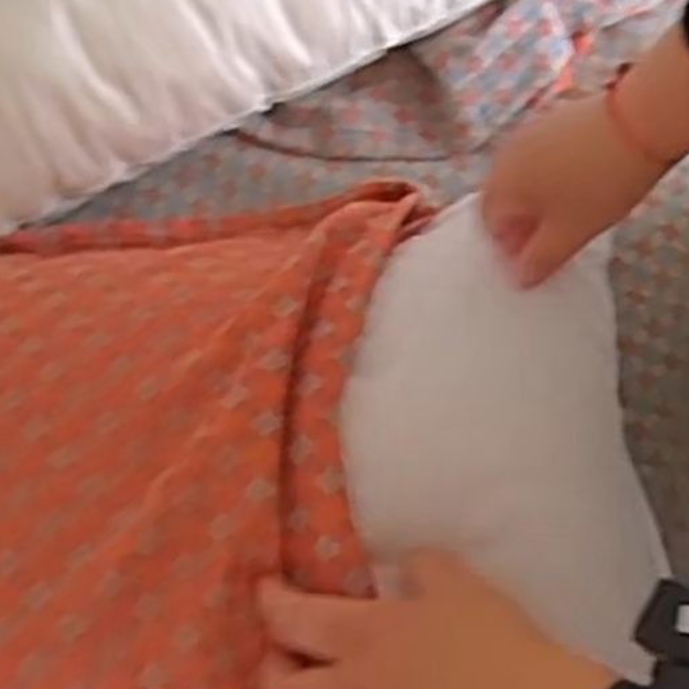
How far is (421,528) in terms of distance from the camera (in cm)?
53.2

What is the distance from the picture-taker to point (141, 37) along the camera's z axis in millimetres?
626

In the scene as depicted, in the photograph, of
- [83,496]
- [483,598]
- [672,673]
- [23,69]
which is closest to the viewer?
[672,673]

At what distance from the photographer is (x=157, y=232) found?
0.70m

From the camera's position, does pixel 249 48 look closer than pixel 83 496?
No

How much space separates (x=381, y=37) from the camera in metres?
0.68

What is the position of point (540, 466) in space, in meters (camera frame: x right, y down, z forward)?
(0.101, 0.061, 0.548)

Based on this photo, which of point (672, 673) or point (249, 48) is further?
point (249, 48)

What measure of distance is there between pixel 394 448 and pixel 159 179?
296 mm

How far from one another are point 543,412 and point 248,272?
0.18 m

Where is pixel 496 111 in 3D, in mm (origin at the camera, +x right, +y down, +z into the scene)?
(104, -160, 708)

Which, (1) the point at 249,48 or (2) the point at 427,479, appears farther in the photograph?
(1) the point at 249,48

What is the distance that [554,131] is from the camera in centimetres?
50.2

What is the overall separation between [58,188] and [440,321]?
0.27 meters

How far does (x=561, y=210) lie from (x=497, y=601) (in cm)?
18.8

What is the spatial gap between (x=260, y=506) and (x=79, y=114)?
280 millimetres

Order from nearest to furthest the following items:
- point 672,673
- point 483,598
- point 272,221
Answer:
1. point 672,673
2. point 483,598
3. point 272,221

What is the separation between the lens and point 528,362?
560mm

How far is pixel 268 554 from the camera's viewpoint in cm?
52.2

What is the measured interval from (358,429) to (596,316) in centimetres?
15.1

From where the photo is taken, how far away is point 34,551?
524 millimetres

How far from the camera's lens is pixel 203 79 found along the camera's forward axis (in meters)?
0.65

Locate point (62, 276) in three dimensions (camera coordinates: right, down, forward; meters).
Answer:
(-0.159, -0.040, 0.607)
